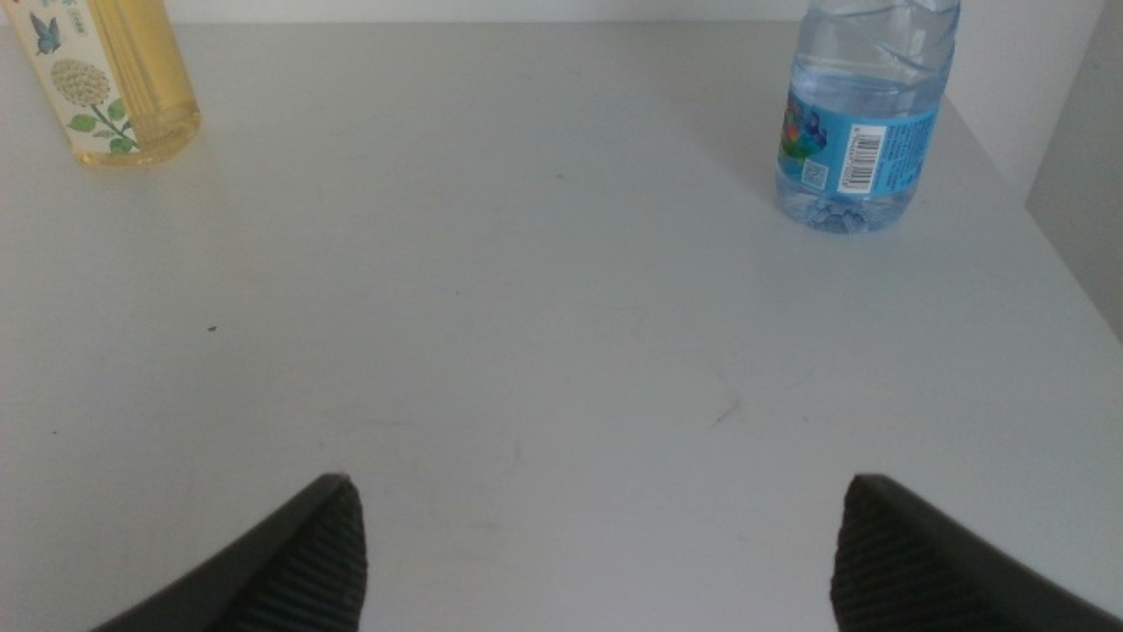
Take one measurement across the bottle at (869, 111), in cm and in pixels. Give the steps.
Actual size ~ 6.0 cm
Opposite edges: (788, 99), (934, 122)
Size in pixels = sqrt((934 - 788)**2 + (122 - 99)**2) = 148 px
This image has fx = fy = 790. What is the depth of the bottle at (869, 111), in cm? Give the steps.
Depth = focal length * actual size / size in pixels = 790 * 6.0 / 148 = 32.0 cm
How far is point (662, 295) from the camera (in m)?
0.34
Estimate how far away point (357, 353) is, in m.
0.32
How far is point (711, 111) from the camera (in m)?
0.48
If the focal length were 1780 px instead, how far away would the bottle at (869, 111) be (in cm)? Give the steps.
Depth = focal length * actual size / size in pixels = 1780 * 6.0 / 148 = 72.2 cm
